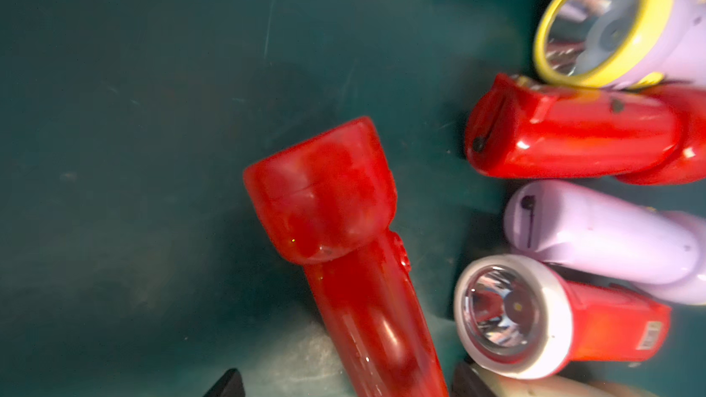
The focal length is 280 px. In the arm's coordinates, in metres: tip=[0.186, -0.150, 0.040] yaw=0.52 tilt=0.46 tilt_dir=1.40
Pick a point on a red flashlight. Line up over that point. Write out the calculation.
Red flashlight: pixel (665, 135)
Spot straight below the gripper: (345, 363)
Error right in the image ~ 0.141 m
Error up in the image ~ 0.074 m
Image right, in the arm's axes = (cos(yaw), sin(yaw)) = (cos(0.52), sin(0.52)) = (0.868, 0.497)
Image up, in the arm's axes = (-sin(yaw), cos(yaw)) = (-0.497, 0.868)
Move = error right * image right + error up * image up = 0.141 * (0.868, 0.497) + 0.074 * (-0.497, 0.868) = (0.086, 0.134) m
Target = tip + move = (0.186, -0.150) + (0.086, 0.134) = (0.272, -0.016) m
Distance to move = sqrt(0.086**2 + 0.134**2) = 0.159 m
Lined up already (within 0.02 m)? 0.159 >= 0.02, so no
